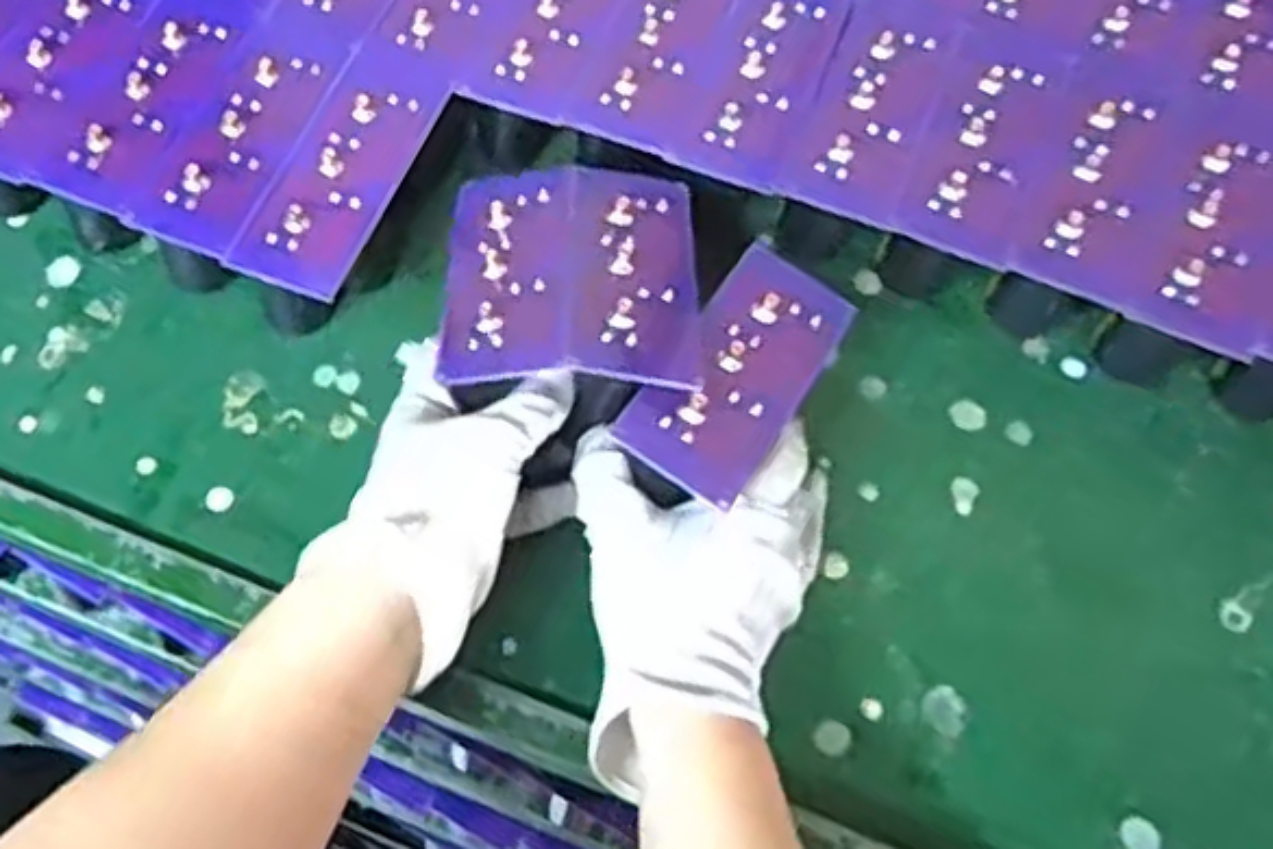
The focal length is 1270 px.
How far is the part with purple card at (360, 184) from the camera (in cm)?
61.2
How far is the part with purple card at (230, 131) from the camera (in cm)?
62.5
